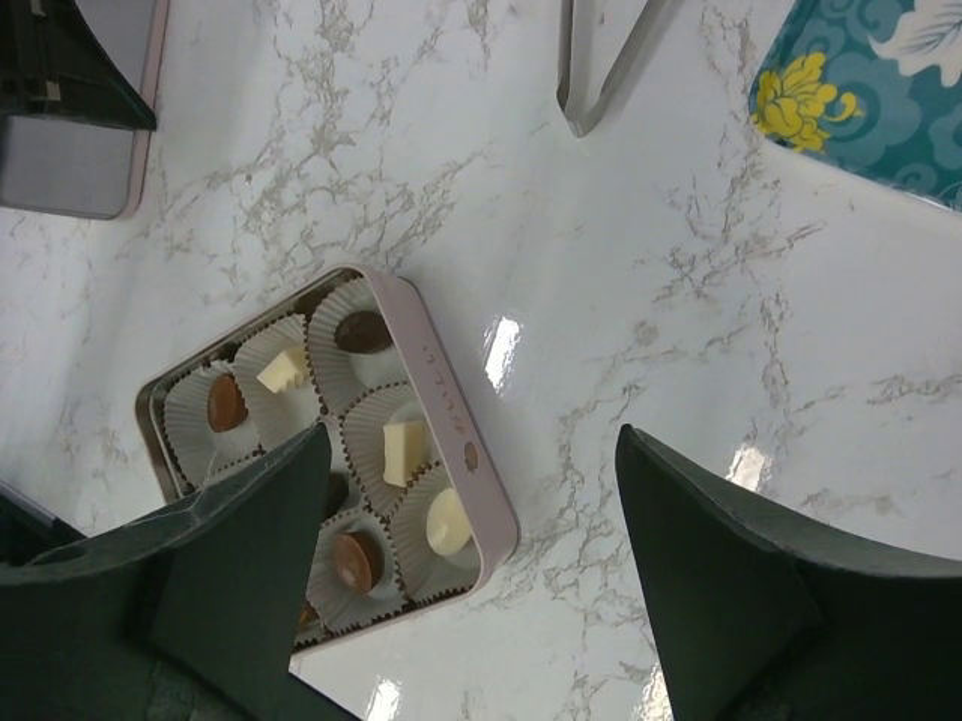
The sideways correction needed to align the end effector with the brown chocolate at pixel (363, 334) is 6.3 centimeters left.
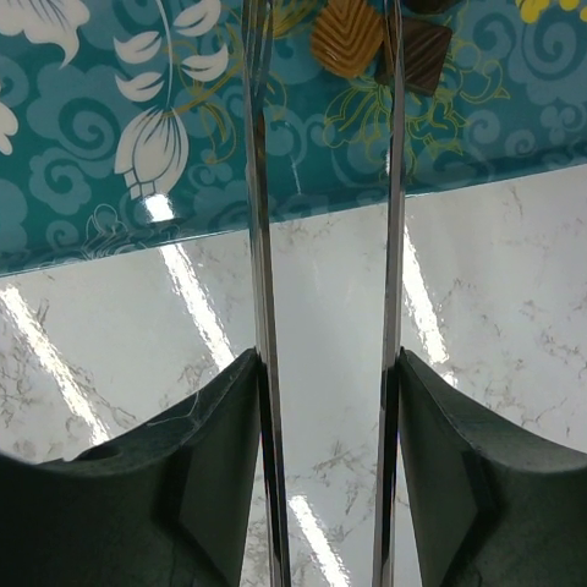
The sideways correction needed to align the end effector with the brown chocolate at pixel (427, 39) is 3.9 centimeters right.
